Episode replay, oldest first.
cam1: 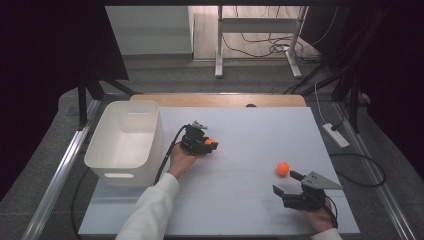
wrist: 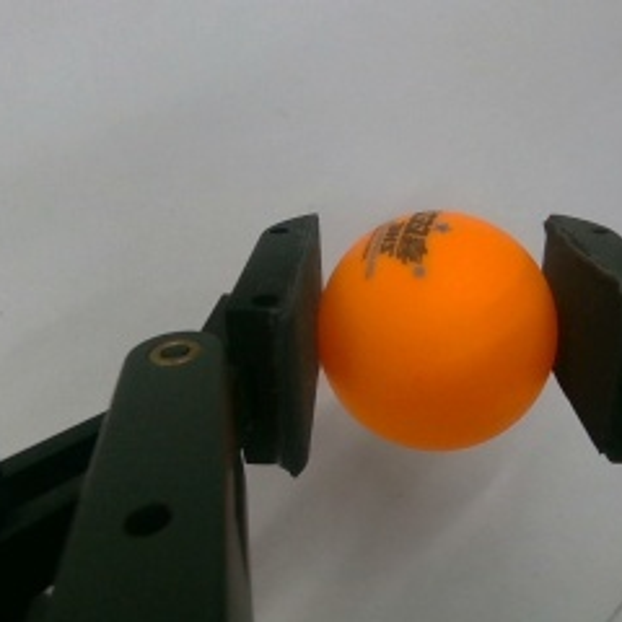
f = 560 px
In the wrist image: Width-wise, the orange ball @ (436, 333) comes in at thirty-five millimetres.
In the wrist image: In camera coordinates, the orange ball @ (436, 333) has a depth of seventy-three millimetres.
